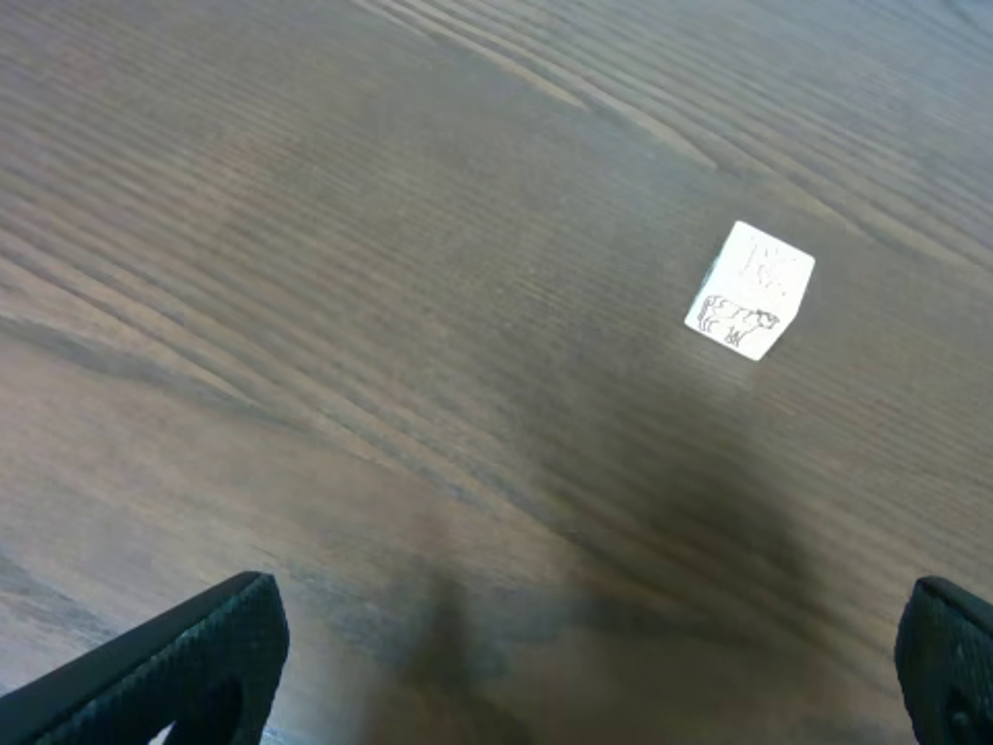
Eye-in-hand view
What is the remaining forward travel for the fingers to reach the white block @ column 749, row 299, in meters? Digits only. 0.135
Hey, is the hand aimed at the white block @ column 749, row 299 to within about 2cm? no
